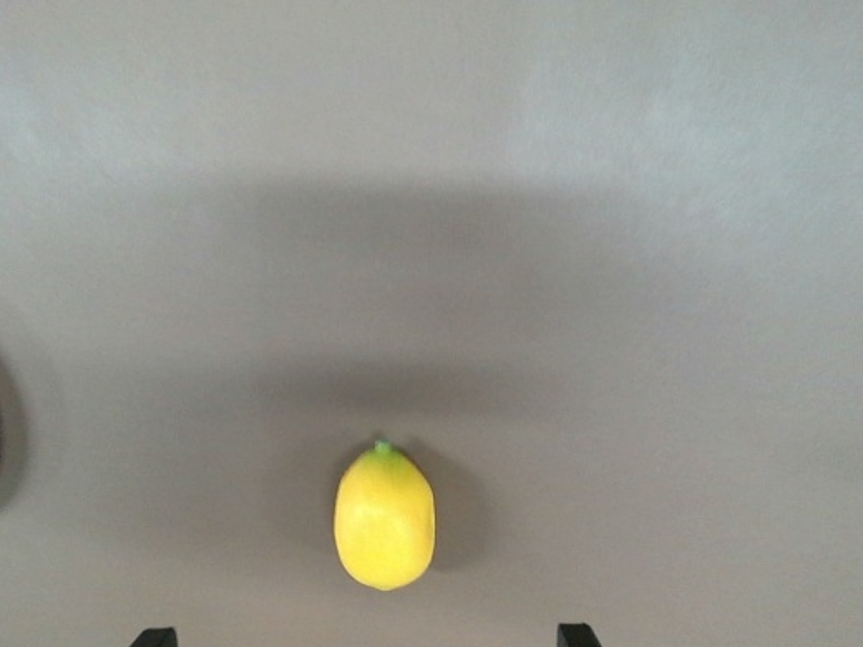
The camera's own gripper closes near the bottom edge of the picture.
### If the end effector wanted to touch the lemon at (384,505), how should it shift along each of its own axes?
Left: 0.004 metres, down: 0.026 metres, forward: 0.213 metres

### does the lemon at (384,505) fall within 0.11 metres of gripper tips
No

